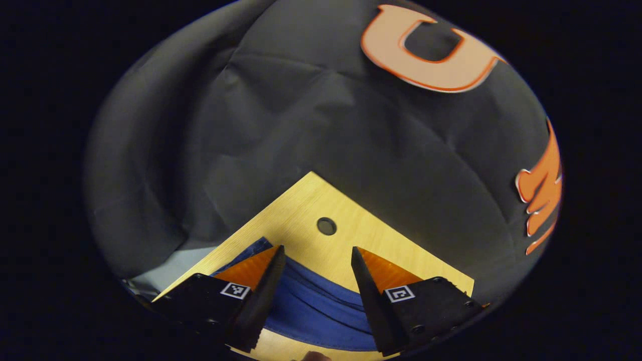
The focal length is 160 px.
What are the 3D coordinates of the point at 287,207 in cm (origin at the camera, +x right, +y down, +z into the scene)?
(-9.0, 6.5, 41.4)

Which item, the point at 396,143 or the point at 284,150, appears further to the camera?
the point at 284,150

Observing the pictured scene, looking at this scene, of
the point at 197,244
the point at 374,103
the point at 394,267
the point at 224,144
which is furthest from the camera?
the point at 197,244

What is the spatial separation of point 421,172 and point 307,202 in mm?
317

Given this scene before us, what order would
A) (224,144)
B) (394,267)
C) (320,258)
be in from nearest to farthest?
1. (394,267)
2. (320,258)
3. (224,144)

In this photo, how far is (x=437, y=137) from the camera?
0.821 ft

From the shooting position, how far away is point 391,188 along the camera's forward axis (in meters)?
0.41

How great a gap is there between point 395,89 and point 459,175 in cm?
25.1

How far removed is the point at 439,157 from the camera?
0.893ft

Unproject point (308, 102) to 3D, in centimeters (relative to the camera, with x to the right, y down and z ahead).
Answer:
(-3.4, -25.0, 36.8)

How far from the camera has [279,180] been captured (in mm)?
589

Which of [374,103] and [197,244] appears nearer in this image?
[374,103]

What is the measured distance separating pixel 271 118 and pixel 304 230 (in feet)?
1.22

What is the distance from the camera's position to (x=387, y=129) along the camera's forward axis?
1.035 feet

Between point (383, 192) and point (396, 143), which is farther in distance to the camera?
point (383, 192)

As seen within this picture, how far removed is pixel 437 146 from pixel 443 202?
17.1 cm

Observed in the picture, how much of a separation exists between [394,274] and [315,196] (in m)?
0.41

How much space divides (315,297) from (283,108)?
0.53m

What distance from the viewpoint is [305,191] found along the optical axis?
48.7 cm

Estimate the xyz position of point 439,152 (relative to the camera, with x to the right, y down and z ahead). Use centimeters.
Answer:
(24.8, -8.0, 26.7)

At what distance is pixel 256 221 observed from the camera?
344 millimetres

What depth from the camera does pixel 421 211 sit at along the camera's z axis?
38.8 centimetres

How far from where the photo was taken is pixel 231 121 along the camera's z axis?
0.41 meters
